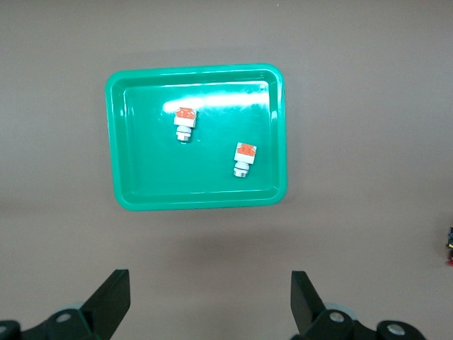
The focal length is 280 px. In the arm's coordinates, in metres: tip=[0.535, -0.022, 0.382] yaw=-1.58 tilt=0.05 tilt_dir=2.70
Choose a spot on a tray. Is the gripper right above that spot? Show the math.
Tray: pixel (163, 173)
Spot straight below the gripper: (228, 177)
Gap right in the image ≈ -0.129 m
Gap up in the image ≈ 0.012 m
Image right, in the arm's axes = (cos(yaw), sin(yaw)) = (cos(-1.58), sin(-1.58)) = (-0.009, -1.000)
Image up, in the arm's axes = (-sin(yaw), cos(yaw)) = (1.000, -0.009)
Move = gap right × image right + gap up × image up = -0.129 × (-0.009, -1.000) + 0.012 × (1.000, -0.009) = (0.013, 0.129) m
New position = tip + move = (0.535, -0.022) + (0.013, 0.129) = (0.548, 0.107) m
Length of the move = √(0.013² + 0.129²) = 0.130 m
Lined up (within 0.02 m)? 0.130 ≥ 0.02, so no
